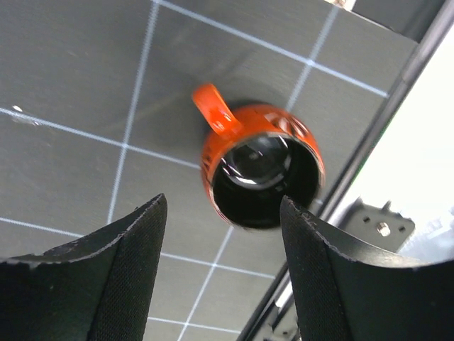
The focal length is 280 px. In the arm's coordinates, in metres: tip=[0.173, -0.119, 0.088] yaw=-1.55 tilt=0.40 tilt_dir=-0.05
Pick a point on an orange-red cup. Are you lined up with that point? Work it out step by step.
Orange-red cup: pixel (260, 154)
Where the gripper would land: (221, 146)
Error right in the picture ~ 0.031 m
Error up in the picture ~ -0.004 m
Picture right, in the arm's axes = (cos(yaw), sin(yaw)) = (cos(-1.55), sin(-1.55)) = (0.021, -1.000)
Picture up, in the arm's axes = (-sin(yaw), cos(yaw)) = (1.000, 0.021)
Move = error right * picture right + error up * picture up = 0.031 * (0.021, -1.000) + (-0.004) * (1.000, 0.021) = (-0.003, -0.031) m
New position = tip + move = (0.173, -0.119) + (-0.003, -0.031) = (0.170, -0.150) m
Length of the move = sqrt((-0.003)**2 + (-0.031)**2) = 0.031 m
Lined up (within 0.02 m)? 0.031 >= 0.02, so no
